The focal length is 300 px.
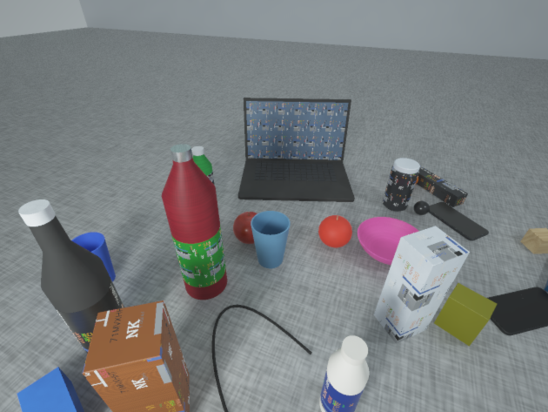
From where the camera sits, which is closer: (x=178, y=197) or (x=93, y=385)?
(x=93, y=385)

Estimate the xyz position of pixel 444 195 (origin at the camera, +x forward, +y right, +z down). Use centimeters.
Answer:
(87.2, 49.9, -3.1)

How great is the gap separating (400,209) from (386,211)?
0.120ft

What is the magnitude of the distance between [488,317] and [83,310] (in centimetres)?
61.4

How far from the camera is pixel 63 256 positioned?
0.375 metres

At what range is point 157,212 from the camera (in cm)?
82.5

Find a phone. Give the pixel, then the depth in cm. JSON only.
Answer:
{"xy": [457, 221], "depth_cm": 79.4}

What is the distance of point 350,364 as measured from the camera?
13.98 inches

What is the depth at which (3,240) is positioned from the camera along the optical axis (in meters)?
0.730

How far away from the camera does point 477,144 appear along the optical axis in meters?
1.207

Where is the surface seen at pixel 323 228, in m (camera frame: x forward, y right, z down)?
(0.694, 0.114, 0.053)

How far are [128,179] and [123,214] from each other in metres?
0.191

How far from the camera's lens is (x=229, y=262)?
0.680 m

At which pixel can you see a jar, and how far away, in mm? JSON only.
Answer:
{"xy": [401, 184], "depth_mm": 784}

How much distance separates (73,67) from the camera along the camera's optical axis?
88.75 inches

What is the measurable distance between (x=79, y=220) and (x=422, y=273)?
2.698 feet

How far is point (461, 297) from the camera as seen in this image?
0.513 meters

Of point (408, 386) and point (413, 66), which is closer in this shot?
point (408, 386)
